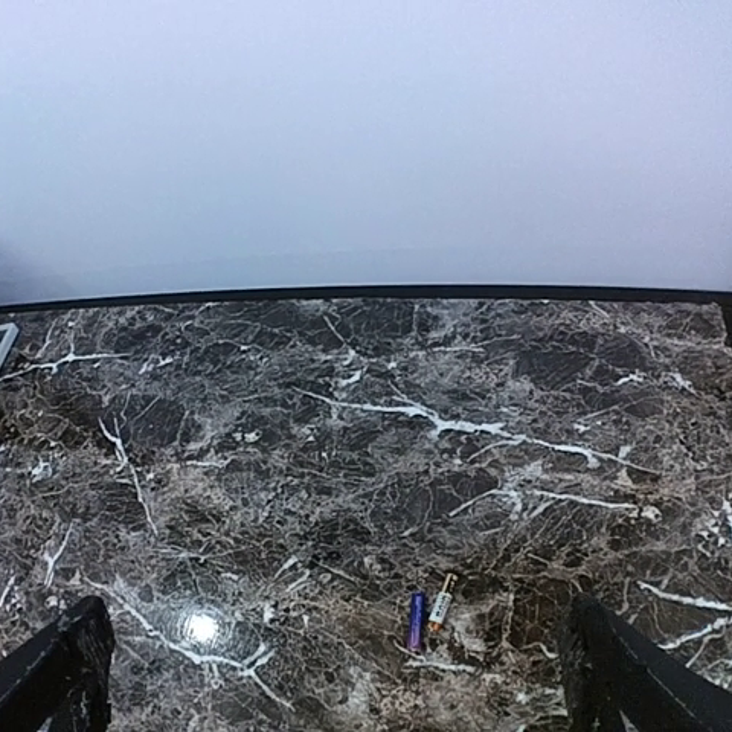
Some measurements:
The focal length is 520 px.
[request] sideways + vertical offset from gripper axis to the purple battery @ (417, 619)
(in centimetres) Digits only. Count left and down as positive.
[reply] -5.8, 21.9
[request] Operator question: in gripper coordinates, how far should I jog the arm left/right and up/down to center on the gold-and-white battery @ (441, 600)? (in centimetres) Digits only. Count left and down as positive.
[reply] -7.6, 21.1
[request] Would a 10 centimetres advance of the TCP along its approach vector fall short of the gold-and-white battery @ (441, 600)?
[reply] yes
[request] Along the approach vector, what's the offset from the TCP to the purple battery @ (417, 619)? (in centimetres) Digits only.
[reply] 16.6
